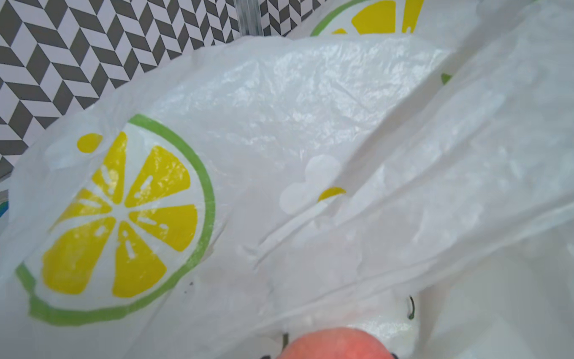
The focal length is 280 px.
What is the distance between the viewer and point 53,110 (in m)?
0.387

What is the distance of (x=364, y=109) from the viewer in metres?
0.122

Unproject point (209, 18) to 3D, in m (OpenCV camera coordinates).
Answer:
(-0.128, -0.259, 0.537)

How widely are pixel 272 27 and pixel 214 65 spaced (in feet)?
1.721

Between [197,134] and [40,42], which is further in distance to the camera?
[40,42]

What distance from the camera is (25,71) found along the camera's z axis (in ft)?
1.179

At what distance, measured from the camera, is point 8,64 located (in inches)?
13.69

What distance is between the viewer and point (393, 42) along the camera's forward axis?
0.122 metres

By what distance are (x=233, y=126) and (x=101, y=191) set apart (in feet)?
0.191

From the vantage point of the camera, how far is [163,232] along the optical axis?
12.6 cm

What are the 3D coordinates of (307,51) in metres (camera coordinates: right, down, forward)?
(0.010, -0.049, 0.122)

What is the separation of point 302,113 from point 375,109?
3.1cm

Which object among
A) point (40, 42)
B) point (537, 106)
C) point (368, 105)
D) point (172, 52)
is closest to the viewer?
point (537, 106)

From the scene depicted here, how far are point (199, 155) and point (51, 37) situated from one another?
36.0 centimetres

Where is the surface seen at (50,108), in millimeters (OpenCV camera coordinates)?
(-281, -76, 384)

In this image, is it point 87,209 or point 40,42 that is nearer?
point 87,209

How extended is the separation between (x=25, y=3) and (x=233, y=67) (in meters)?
0.359

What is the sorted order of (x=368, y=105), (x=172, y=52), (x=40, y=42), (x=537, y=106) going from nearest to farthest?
(x=537, y=106) → (x=368, y=105) → (x=40, y=42) → (x=172, y=52)

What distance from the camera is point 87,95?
413 millimetres

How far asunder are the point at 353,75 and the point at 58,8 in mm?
400

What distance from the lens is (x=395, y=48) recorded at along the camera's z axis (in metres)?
0.121

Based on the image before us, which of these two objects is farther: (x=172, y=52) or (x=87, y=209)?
(x=172, y=52)

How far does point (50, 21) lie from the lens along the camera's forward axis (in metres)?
0.367
